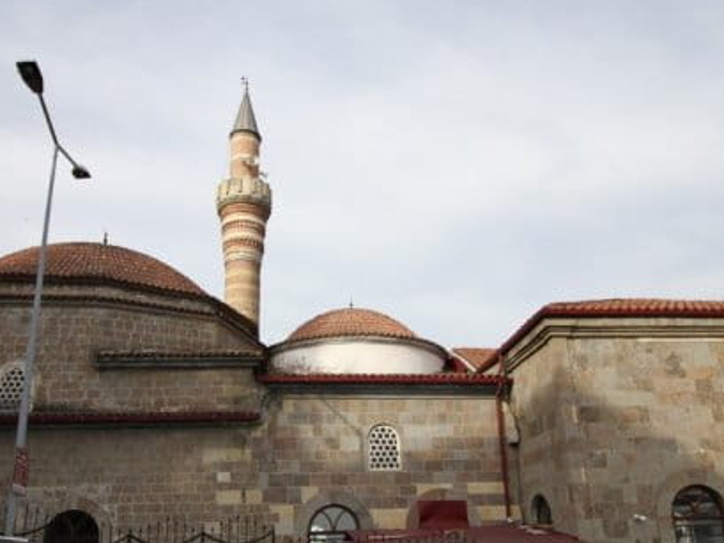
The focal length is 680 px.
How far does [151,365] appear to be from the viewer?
1396 cm

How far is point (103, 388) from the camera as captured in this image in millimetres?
13863

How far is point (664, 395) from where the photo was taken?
12.5 metres

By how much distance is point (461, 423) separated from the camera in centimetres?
1398

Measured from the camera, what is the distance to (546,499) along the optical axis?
1231cm

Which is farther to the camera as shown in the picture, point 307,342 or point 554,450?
point 307,342

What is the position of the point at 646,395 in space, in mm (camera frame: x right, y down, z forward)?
(5206, 2318, 12400)

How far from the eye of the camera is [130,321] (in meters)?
14.9

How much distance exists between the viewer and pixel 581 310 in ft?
41.8

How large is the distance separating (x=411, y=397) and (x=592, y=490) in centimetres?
406

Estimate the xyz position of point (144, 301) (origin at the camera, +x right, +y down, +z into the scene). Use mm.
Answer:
(-4970, 733, 15214)

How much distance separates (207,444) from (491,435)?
5.81m

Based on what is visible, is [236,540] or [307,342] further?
[307,342]

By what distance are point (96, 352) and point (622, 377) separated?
10.6 meters

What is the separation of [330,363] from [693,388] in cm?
910

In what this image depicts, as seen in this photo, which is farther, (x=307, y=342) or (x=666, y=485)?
(x=307, y=342)

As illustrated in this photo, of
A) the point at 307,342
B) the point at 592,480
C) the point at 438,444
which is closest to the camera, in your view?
the point at 592,480

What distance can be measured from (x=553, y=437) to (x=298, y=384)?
5.08m

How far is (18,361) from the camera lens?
1394cm

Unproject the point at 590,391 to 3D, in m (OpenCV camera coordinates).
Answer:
(4.13, 2.23, 12.25)

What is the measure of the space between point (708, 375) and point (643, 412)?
5.27 feet

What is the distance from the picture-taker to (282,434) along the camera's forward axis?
43.7 ft

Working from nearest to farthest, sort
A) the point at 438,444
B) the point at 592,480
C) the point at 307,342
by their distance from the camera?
the point at 592,480 → the point at 438,444 → the point at 307,342
